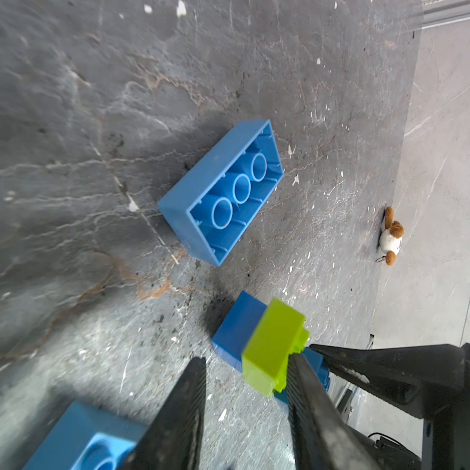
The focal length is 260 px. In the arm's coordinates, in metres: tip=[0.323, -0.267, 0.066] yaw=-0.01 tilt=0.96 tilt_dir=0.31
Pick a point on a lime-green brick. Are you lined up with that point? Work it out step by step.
Lime-green brick: at (280, 337)
Spot straight below the gripper: (161, 325)
Error right in the image ~ 0.042 m
Error up in the image ~ -0.013 m
Image right, in the arm's axes = (cos(yaw), sin(yaw)) = (cos(-0.01), sin(-0.01)) = (1.000, -0.010)
Image up, in the arm's axes = (-sin(yaw), cos(yaw)) = (0.010, 1.000)
Move = error right * image right + error up * image up = 0.042 * (1.000, -0.010) + (-0.013) * (0.010, 1.000) = (0.042, -0.013) m
Goal = tip + move = (0.323, -0.267) + (0.042, -0.013) = (0.365, -0.280) m
Distance to move = sqrt(0.042**2 + (-0.013)**2) = 0.044 m
Lined up (within 0.02 m)? 0.044 >= 0.02, so no
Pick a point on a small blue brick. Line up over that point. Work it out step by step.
Small blue brick: at (233, 335)
Spot straight below the gripper: (161, 325)
Error right in the image ~ 0.037 m
Error up in the image ~ -0.020 m
Image right, in the arm's axes = (cos(yaw), sin(yaw)) = (cos(-0.01), sin(-0.01)) = (1.000, -0.010)
Image up, in the arm's axes = (-sin(yaw), cos(yaw)) = (0.010, 1.000)
Move = error right * image right + error up * image up = 0.037 * (1.000, -0.010) + (-0.020) * (0.010, 1.000) = (0.037, -0.020) m
Goal = tip + move = (0.323, -0.267) + (0.037, -0.020) = (0.360, -0.287) m
Distance to move = sqrt(0.037**2 + (-0.020)**2) = 0.042 m
Lined up already (within 0.02 m)? 0.042 >= 0.02, so no
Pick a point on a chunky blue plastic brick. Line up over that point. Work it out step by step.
Chunky blue plastic brick: at (210, 206)
Spot straight below the gripper: (161, 325)
Error right in the image ~ 0.010 m
Error up in the image ~ 0.054 m
Image right, in the arm's axes = (cos(yaw), sin(yaw)) = (cos(-0.01), sin(-0.01)) = (1.000, -0.010)
Image up, in the arm's axes = (-sin(yaw), cos(yaw)) = (0.010, 1.000)
Move = error right * image right + error up * image up = 0.010 * (1.000, -0.010) + 0.054 * (0.010, 1.000) = (0.011, 0.054) m
Goal = tip + move = (0.323, -0.267) + (0.011, 0.054) = (0.334, -0.213) m
Distance to move = sqrt(0.011**2 + 0.054**2) = 0.055 m
Lined up already (within 0.02 m)? 0.055 >= 0.02, so no
